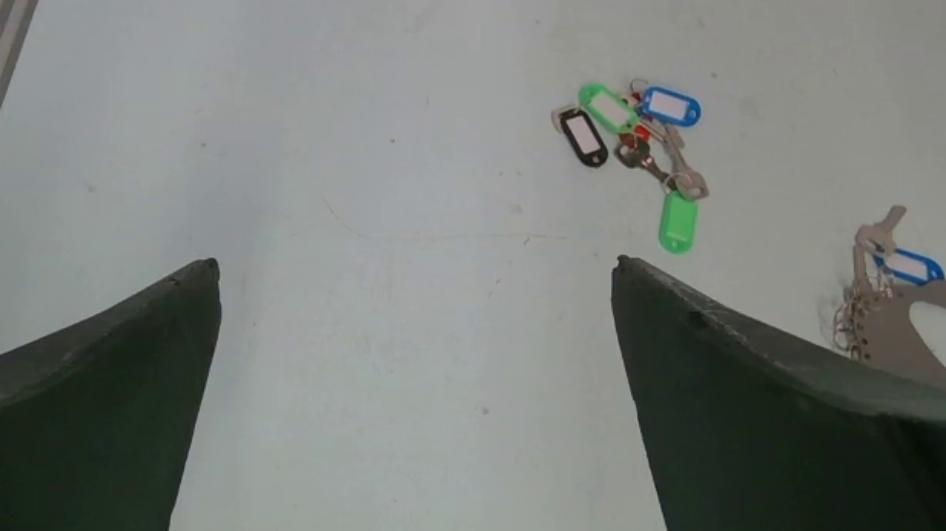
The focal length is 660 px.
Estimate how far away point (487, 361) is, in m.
0.410
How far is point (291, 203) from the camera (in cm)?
44.3
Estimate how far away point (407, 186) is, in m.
0.455
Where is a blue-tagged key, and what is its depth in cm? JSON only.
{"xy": [909, 267], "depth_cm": 46.1}
